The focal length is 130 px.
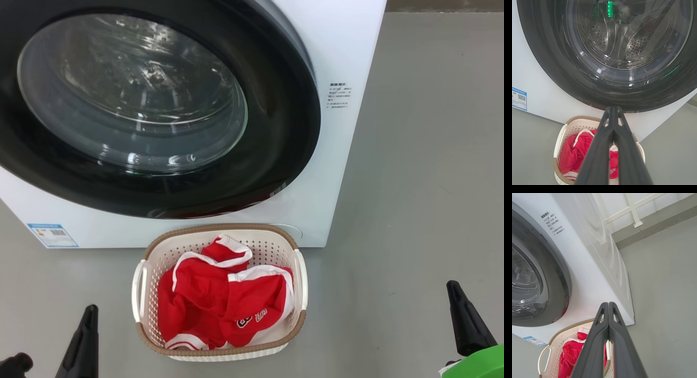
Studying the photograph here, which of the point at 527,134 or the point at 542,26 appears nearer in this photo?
the point at 542,26

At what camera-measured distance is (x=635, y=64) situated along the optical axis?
40.4 cm

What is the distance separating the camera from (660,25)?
325mm

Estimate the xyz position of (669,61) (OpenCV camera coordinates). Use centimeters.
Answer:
(18.7, -8.8, 34.5)

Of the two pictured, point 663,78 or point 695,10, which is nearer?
point 695,10

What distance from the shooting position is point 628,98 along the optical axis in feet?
1.352

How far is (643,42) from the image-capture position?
0.369m

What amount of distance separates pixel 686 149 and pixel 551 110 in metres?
0.849

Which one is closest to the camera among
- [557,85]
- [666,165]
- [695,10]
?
[695,10]

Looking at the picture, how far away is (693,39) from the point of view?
0.289 meters

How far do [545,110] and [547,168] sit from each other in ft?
0.704

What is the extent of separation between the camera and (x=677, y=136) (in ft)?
2.765

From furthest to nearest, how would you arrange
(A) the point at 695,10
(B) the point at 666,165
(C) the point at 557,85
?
(B) the point at 666,165 → (C) the point at 557,85 → (A) the point at 695,10

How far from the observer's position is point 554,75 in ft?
1.268

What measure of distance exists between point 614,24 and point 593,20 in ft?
0.203

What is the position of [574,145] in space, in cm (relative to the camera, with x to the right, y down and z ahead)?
(-10.4, 18.2, 44.5)

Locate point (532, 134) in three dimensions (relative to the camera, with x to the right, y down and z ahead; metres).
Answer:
(-0.287, 0.168, 0.518)

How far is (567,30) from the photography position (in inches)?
13.54

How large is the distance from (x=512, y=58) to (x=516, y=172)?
1.198 ft

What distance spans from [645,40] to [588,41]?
17.4 cm

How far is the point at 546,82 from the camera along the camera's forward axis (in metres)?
0.445

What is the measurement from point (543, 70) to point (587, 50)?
0.161 meters

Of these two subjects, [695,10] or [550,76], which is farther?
[550,76]
